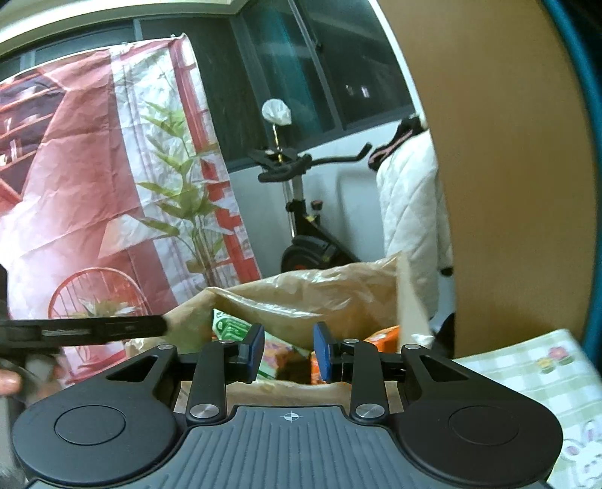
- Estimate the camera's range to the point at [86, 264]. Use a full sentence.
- The point at [86, 264] sits 0.829 m from the camera.
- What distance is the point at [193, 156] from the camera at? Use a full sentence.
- The camera depth at the point at [193, 156] is 1.054 m.
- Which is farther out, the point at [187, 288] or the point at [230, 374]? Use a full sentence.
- Of the point at [187, 288] and the point at [230, 374], the one with the larger depth is the point at [187, 288].
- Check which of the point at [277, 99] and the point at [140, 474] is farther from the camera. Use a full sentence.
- Comparing how far the point at [277, 99] and the point at [140, 474] are from the camera, the farther is the point at [277, 99].
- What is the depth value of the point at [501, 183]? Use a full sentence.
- From the viewpoint of this photo, the point at [501, 183] is 0.364 m away.
